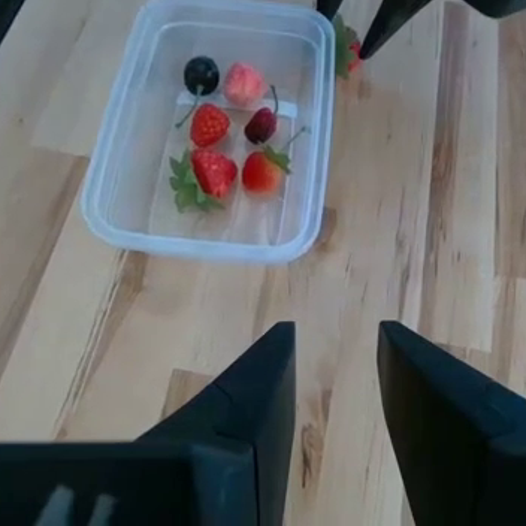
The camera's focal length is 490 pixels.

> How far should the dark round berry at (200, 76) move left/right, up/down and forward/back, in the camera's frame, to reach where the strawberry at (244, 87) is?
Right 2.9 cm, then down 0.8 cm, then back 0.3 cm.
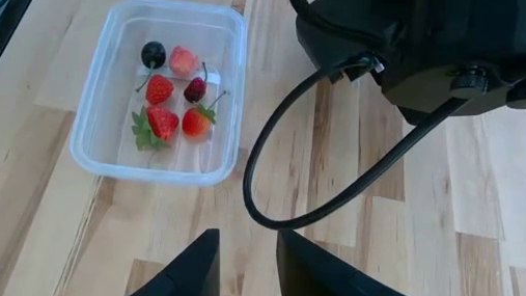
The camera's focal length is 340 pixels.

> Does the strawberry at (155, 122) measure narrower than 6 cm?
Yes.
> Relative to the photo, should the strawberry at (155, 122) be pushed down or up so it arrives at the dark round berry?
Up.
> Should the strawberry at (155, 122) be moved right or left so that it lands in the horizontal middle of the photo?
Right.
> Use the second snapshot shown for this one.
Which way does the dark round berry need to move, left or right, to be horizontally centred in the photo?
Right.
